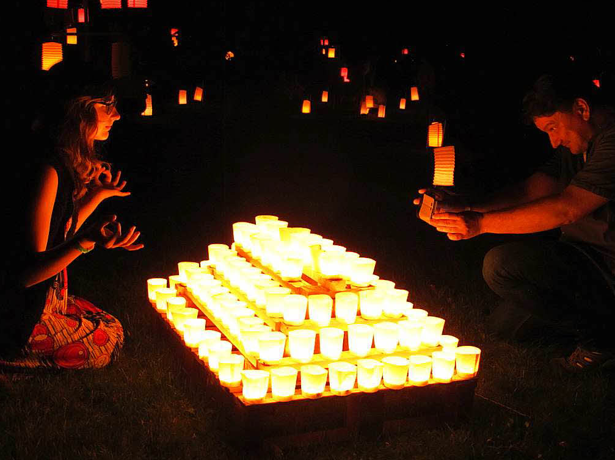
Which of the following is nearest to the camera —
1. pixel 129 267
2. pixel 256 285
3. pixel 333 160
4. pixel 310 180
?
pixel 256 285

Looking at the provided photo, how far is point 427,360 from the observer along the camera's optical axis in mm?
3297

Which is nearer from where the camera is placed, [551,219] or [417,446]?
[417,446]

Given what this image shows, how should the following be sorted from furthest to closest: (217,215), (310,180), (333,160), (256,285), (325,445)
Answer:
(333,160) > (310,180) > (217,215) > (256,285) > (325,445)

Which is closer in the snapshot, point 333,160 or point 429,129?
point 429,129

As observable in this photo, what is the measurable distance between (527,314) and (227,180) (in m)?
5.87

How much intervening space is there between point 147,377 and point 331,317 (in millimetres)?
961

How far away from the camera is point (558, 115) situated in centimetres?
383

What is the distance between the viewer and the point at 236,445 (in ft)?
10.1

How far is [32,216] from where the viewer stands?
11.0ft

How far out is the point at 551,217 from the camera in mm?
3751

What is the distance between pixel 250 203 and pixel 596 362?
510 centimetres

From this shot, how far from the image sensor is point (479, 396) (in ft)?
11.8

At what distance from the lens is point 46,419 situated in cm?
327

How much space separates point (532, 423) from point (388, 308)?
2.73 feet

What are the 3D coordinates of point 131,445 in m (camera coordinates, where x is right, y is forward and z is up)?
(-0.73, 3.10, -0.89)

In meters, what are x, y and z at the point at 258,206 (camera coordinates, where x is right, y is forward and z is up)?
(-0.54, 8.26, 0.26)

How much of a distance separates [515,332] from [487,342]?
18 centimetres

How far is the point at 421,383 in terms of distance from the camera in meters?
3.29

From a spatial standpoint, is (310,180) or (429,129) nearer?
(429,129)

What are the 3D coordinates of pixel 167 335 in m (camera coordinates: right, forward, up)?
(-0.76, 4.09, -0.58)

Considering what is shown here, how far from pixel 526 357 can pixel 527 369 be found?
16 cm

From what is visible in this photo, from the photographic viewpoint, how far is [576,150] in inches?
158
